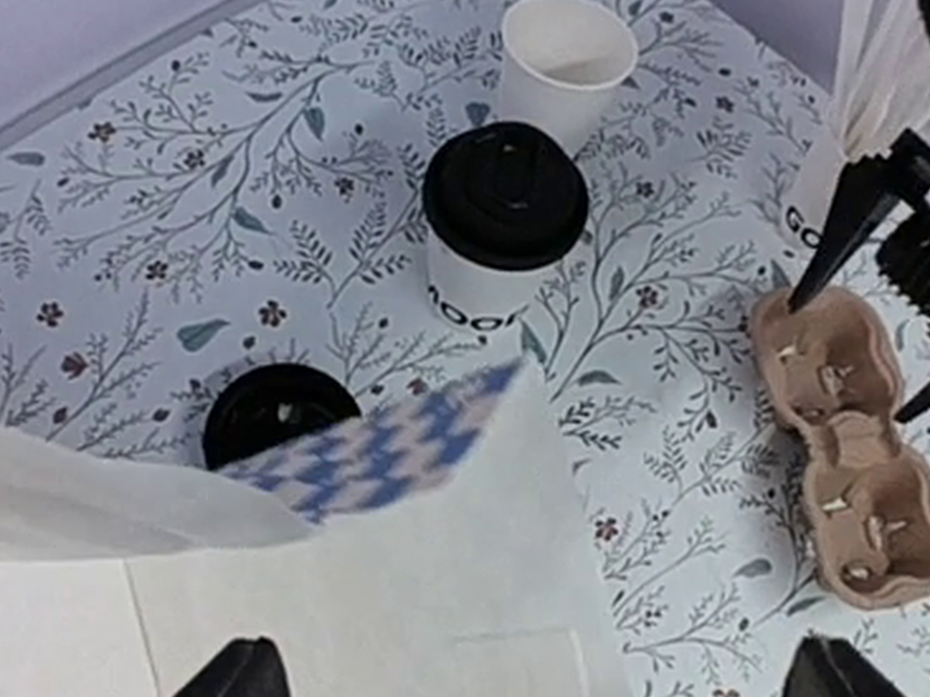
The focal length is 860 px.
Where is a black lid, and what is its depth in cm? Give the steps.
Position in the image: (505, 196)
Endpoints: (424, 196), (586, 196)
Size in the image = 586 - 424 = 162 px
Actual size ~ 8.5 cm
Depth = focal length * actual size / size in the image = 860 * 8.5 / 162 = 45.1 cm
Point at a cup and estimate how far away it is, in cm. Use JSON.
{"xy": [568, 46], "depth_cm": 55.9}
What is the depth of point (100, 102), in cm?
56.5
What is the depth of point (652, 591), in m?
0.462
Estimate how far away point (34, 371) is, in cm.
45.1
